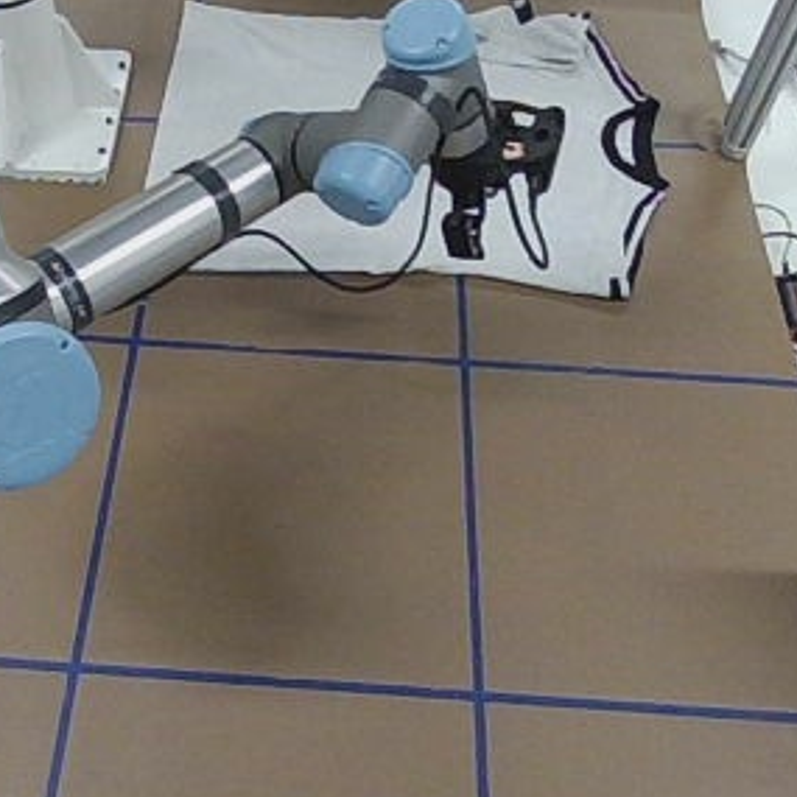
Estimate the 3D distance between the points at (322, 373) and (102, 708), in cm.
45.8
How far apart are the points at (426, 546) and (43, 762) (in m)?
0.440
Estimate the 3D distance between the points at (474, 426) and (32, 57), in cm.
73.9
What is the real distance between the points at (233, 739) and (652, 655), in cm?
42.6
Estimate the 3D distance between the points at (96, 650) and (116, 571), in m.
0.087
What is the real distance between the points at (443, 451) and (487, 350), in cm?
15.9
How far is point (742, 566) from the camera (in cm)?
108.9
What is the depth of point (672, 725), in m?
0.994
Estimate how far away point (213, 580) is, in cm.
107.9
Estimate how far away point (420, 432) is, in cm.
118.3
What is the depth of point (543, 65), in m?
1.584
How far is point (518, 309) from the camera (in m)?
1.290
